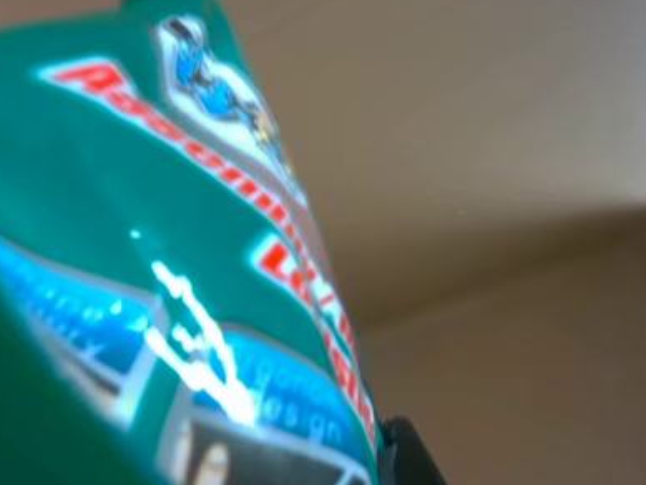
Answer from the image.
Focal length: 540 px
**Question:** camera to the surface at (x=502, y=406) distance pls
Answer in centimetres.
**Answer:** 98.9 cm

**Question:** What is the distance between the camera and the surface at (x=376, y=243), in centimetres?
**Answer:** 97.7 cm

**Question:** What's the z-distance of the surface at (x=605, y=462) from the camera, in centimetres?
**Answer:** 85.8 cm

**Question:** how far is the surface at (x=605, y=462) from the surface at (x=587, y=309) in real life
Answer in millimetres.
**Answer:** 277 mm

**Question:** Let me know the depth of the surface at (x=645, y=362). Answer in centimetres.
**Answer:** 90.1 cm

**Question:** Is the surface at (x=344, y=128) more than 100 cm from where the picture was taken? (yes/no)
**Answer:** no

